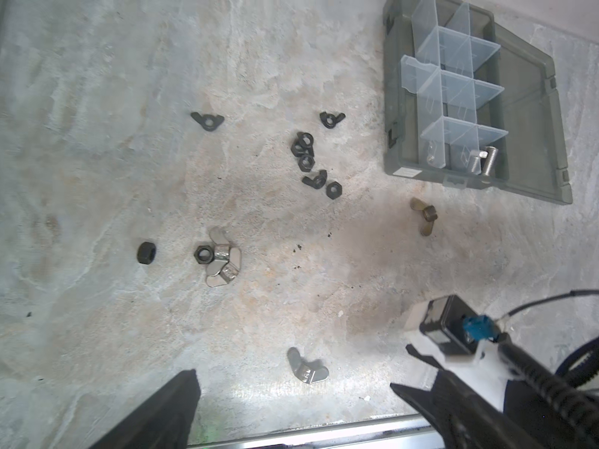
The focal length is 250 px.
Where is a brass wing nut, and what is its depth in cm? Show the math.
Location: (416, 204)
Endpoints: (420, 199), (431, 230)
Span in the image = √((431 − 420)² + (230 − 199)²) = 33 px
Actual span ≈ 5.0 cm
Depth = focal length × actual span ÷ span in the image = 250 × 5.0 ÷ 33 = 37.9 cm
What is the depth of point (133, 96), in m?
0.307
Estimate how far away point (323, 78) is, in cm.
38.3
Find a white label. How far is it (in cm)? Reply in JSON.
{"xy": [406, 172], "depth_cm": 38.4}
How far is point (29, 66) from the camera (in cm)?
28.2
